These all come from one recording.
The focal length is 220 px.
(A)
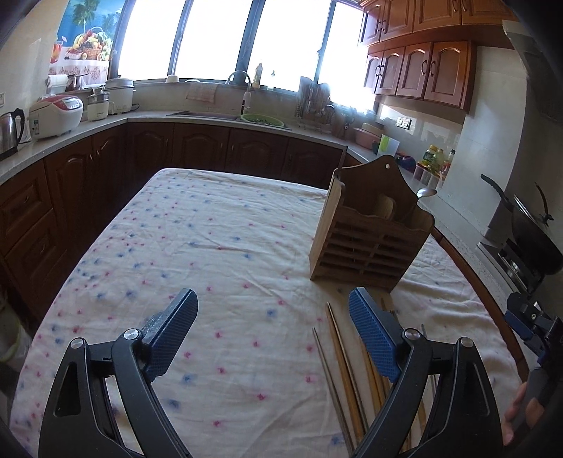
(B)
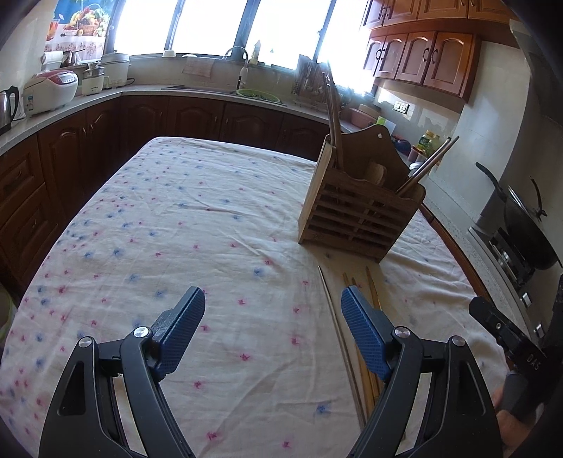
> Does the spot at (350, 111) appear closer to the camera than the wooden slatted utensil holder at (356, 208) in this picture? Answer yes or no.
No.
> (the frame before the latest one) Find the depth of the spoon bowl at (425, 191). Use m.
0.265 m.
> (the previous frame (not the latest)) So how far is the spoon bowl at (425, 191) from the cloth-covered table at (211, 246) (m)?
0.337 m.
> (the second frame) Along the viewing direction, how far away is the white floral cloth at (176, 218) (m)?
0.273 m.
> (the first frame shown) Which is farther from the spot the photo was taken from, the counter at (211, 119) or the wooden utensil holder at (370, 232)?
The counter.
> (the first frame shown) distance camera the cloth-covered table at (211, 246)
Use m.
0.309 m.
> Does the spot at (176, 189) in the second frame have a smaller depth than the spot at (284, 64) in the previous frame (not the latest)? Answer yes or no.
Yes.
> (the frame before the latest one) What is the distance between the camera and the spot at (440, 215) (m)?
0.544 m.
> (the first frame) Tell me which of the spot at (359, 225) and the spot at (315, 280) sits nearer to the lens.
The spot at (359, 225).
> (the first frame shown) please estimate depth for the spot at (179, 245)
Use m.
0.295 m.
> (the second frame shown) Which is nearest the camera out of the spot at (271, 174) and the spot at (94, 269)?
The spot at (94, 269).
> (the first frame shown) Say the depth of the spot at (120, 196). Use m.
1.189 m.
